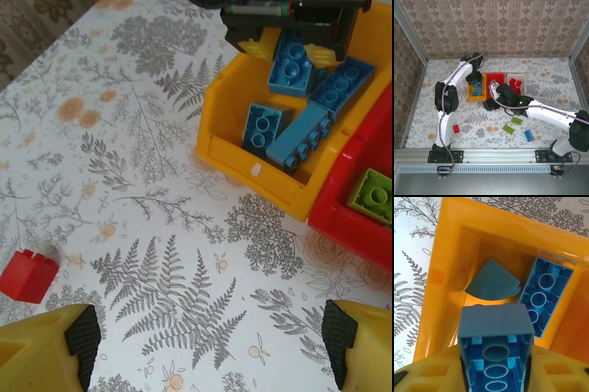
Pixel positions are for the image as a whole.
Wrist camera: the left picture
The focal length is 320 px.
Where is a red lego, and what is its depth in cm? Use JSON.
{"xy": [26, 276], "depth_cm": 29.3}
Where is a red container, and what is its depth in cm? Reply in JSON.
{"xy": [368, 238], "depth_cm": 22.1}
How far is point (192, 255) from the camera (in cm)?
29.2
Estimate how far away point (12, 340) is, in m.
0.07
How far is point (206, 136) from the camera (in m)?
0.28
